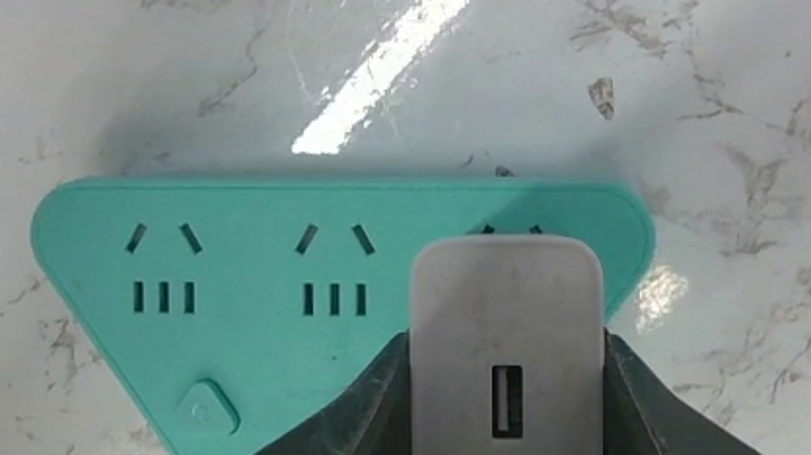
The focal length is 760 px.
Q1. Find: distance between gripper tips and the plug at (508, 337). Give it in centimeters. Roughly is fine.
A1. roughly 3 cm

